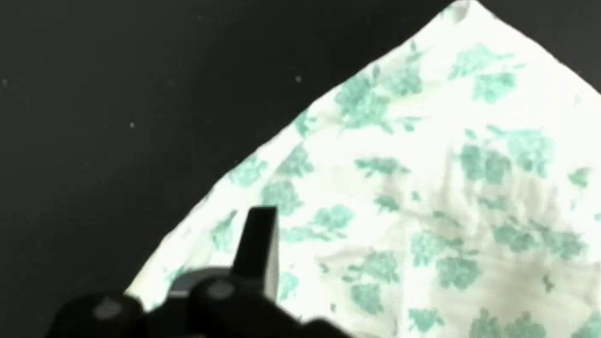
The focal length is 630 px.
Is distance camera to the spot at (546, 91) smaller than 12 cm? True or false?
False.
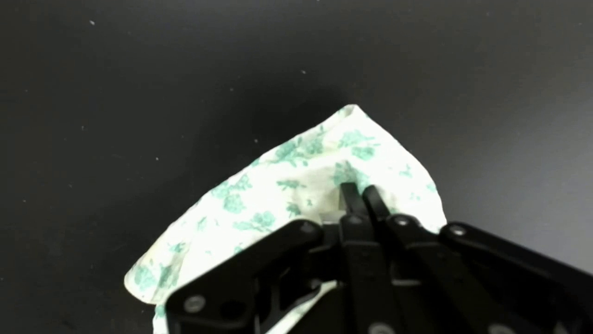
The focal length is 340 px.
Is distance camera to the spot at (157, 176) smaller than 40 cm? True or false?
True.
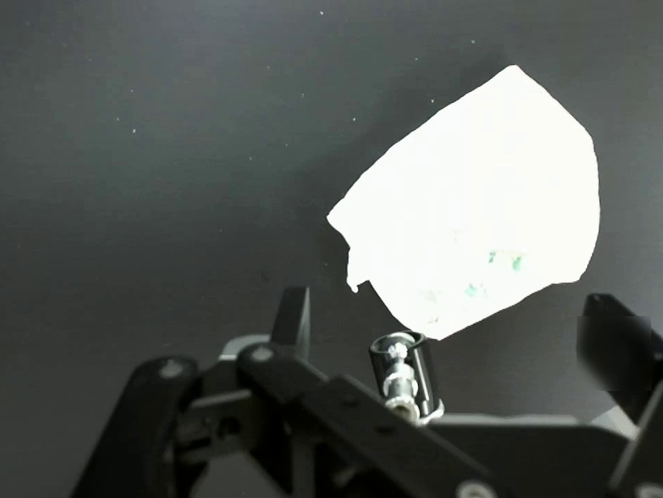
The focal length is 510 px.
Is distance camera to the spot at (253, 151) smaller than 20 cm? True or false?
False.
